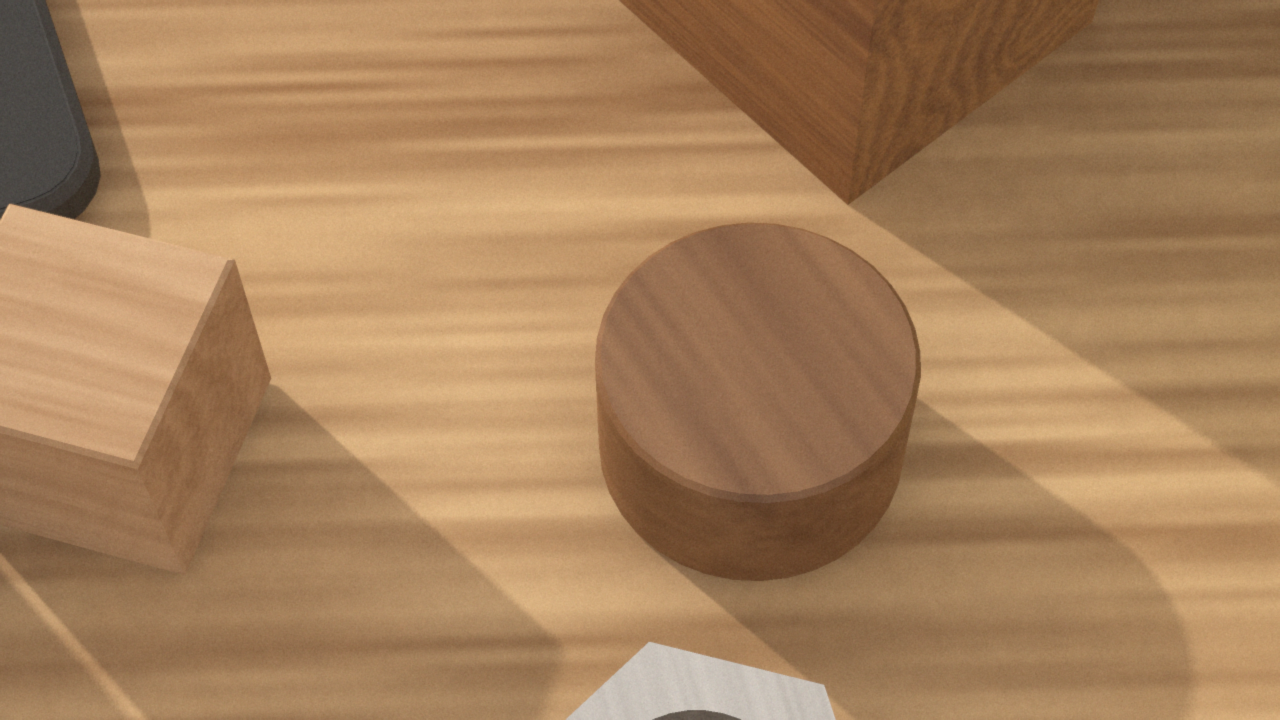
What distance is the surface at <87, 183> from the camera at? Tell me briefly. -> Maybe 32.0 cm.
how far away is the block at <119, 386> from the camera in this shot
Answer in a sentence. -> Its depth is about 27.1 cm.
Can you tell if the cylinder at <755, 399> is more than 50 cm away from the camera? -> no
Guess how far the surface at <683, 697> is from the lens. Tell me briefly. -> 26.2 cm, roughly.
